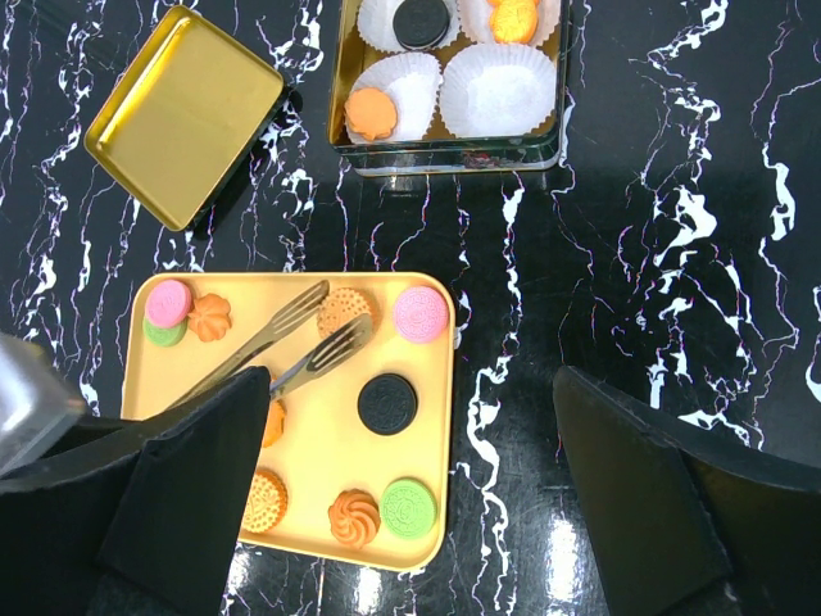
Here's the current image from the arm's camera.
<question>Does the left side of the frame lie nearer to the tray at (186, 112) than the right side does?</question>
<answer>yes</answer>
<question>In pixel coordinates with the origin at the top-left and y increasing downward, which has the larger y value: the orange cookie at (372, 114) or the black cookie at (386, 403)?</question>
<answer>the black cookie</answer>
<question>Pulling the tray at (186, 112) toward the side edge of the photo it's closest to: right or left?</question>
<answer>left</answer>
